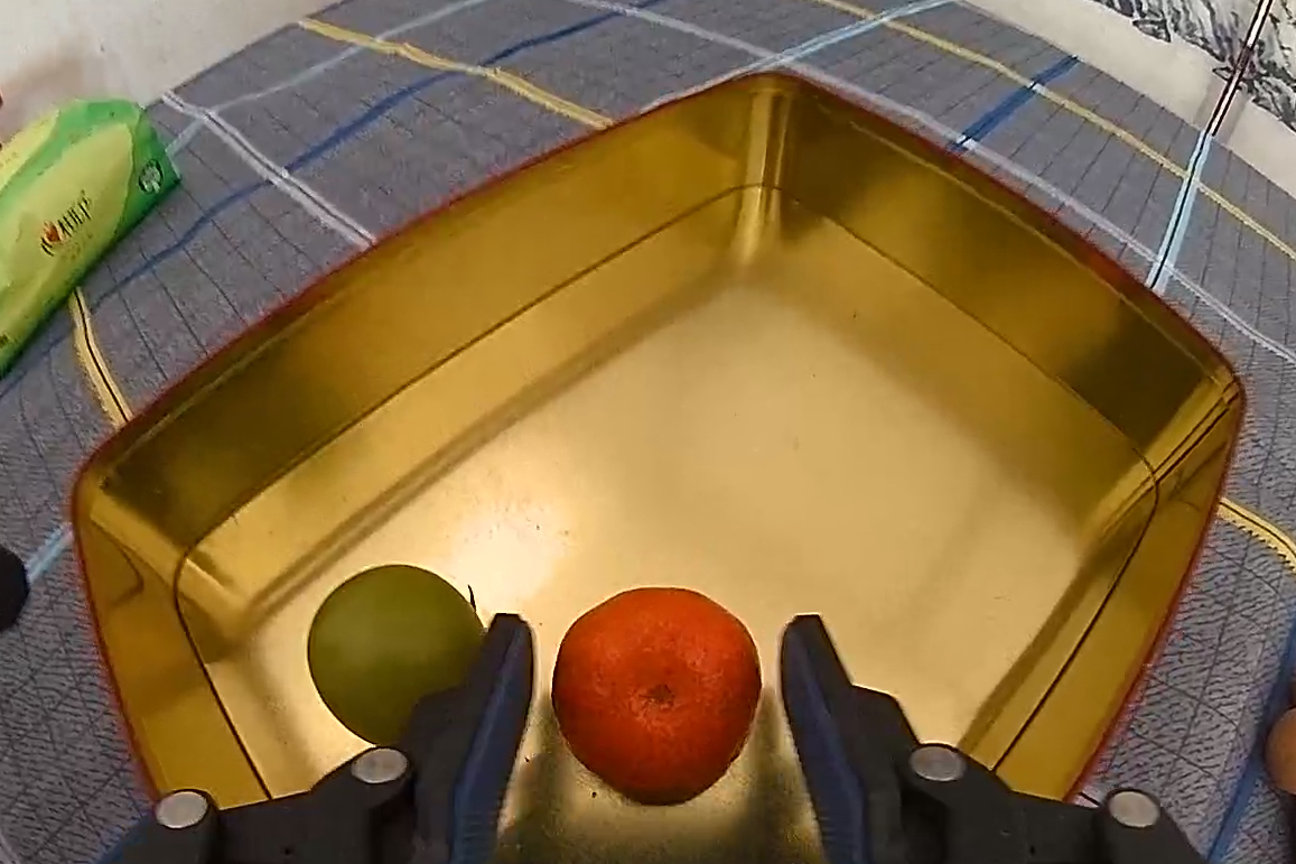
(1) Suppose the green fruit at pixel (x=393, y=633) gets towed away from the orange at pixel (x=655, y=674). Which side of the green fruit at pixel (x=393, y=633) is at the front, left or right?
Solution: left
(2) In this frame rotated by 180 degrees, is the orange at pixel (x=655, y=674) to the left or right of the green fruit at pixel (x=393, y=633)?
Solution: left
